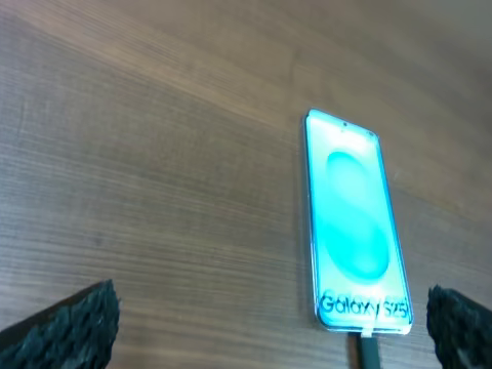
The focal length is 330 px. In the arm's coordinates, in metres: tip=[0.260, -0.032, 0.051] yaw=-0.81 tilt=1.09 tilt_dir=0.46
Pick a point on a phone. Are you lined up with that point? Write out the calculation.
Phone: pixel (363, 302)
Where the gripper would land if lowered straight down: (202, 332)
Offset right in the picture ≈ 0.091 m
Offset up in the picture ≈ 0.022 m
Picture right, in the arm's axes = (cos(yaw), sin(yaw)) = (cos(-0.81), sin(-0.81)) = (0.689, -0.724)
Picture up, in the arm's axes = (-sin(yaw), cos(yaw)) = (0.724, 0.689)
Move = offset right × picture right + offset up × picture up = 0.091 × (0.689, -0.724) + 0.022 × (0.724, 0.689) = (0.079, -0.051) m
New position = tip + move = (0.260, -0.032) + (0.079, -0.051) = (0.339, -0.083) m
Length of the move = √(0.079² + (-0.051)²) = 0.094 m
Lined up (within 0.02 m)? 0.094 ≥ 0.02, so no
